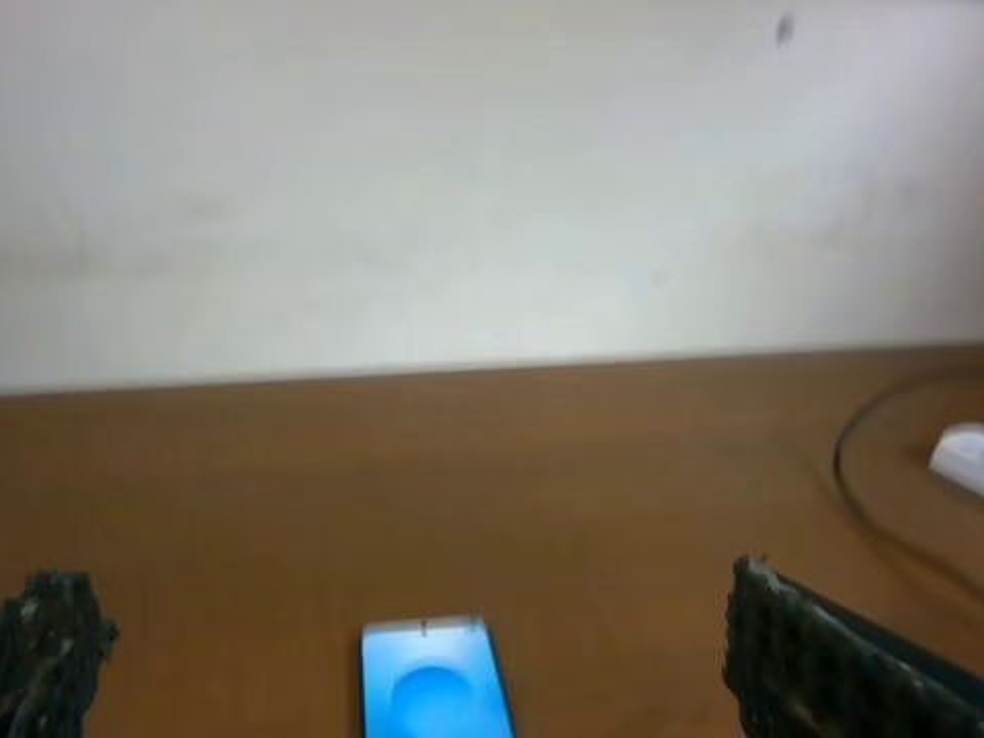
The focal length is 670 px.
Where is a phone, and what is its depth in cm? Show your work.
Position in the image: (433, 695)
Edges: (363, 677), (499, 677)
Apparent size = 499 - 363 = 136 px
Real size ~ 7.3 cm
Depth = focal length * real size / apparent size = 670 * 7.3 / 136 = 36.0 cm
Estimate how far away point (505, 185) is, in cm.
61.9
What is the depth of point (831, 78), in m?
0.631
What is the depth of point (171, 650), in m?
0.372
